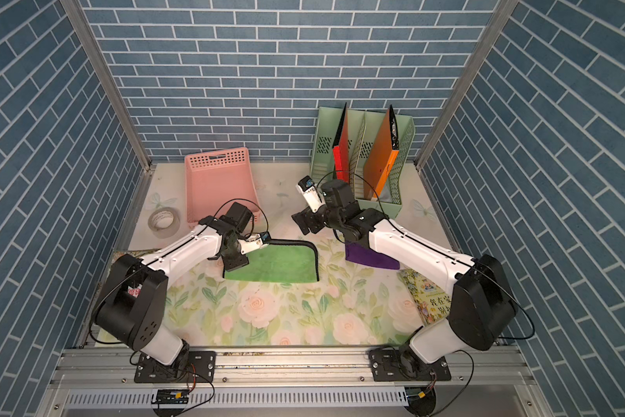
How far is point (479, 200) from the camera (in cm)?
91.6
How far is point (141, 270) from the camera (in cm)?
47.3
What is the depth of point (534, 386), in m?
0.734
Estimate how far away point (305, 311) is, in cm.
84.7
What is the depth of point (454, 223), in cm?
105.1
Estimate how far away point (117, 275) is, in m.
0.459
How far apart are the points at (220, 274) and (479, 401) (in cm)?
73.4
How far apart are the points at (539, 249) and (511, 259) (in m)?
0.096
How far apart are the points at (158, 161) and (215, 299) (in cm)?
69.0
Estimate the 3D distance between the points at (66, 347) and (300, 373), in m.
0.639
